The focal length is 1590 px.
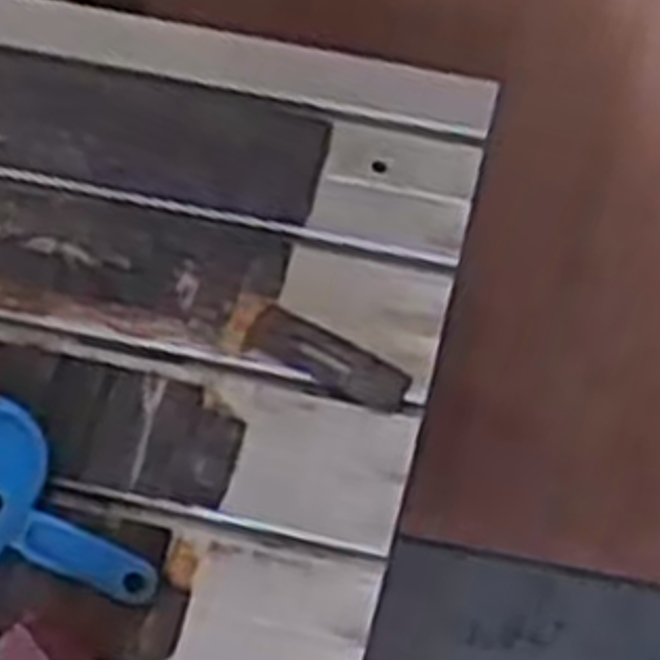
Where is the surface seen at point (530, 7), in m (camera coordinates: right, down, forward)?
(0.158, -0.252, 1.290)

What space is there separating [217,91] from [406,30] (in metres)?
0.347

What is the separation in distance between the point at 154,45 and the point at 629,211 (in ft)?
1.641

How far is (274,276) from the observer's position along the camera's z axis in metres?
0.958

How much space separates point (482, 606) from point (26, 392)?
32.82 inches

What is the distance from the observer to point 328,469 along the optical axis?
88.6 centimetres

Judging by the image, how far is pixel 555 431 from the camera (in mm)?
1543

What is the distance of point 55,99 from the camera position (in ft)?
3.345

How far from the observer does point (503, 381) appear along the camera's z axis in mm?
1512

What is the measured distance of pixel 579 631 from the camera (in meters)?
1.624

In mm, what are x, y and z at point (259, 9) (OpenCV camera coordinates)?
(-59, -264, 1356)

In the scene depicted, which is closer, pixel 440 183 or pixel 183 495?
pixel 183 495

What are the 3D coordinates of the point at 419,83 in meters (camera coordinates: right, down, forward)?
(0.056, -0.155, 1.033)

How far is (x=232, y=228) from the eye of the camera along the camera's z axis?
975mm

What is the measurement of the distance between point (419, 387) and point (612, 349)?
0.594 meters

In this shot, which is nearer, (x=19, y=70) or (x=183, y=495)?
(x=183, y=495)

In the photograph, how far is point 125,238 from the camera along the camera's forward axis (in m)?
0.971

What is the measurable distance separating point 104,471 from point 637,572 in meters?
0.904

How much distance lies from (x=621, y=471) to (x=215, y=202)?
71.7 centimetres

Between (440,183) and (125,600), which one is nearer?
(125,600)

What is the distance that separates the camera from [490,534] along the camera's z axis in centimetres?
163.6
